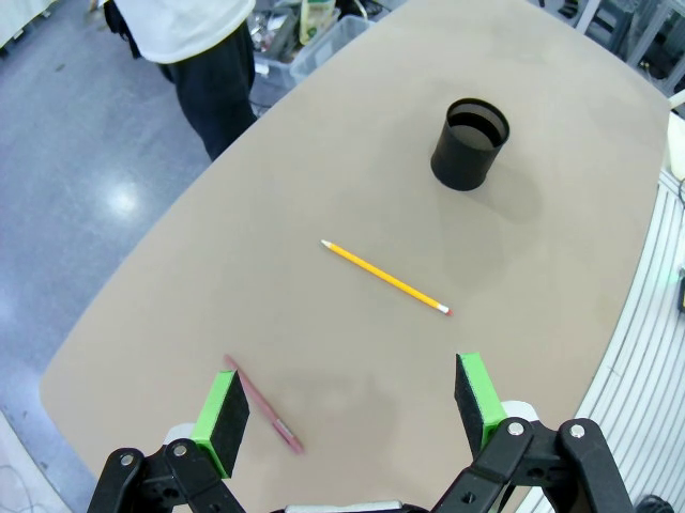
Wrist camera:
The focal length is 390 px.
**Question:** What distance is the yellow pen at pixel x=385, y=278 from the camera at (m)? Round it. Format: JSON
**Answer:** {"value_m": 0.47}

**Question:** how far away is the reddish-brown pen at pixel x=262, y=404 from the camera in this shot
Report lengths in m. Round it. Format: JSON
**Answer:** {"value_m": 0.43}

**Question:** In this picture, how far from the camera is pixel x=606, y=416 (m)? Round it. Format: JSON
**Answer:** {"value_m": 0.53}

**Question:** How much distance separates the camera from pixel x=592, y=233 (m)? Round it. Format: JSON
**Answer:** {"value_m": 0.50}

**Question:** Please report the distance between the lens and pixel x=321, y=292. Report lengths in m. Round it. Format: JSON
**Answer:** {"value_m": 0.47}

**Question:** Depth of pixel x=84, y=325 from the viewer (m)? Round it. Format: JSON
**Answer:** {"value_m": 0.46}

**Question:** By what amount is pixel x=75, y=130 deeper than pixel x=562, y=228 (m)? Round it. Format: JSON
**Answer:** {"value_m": 1.28}

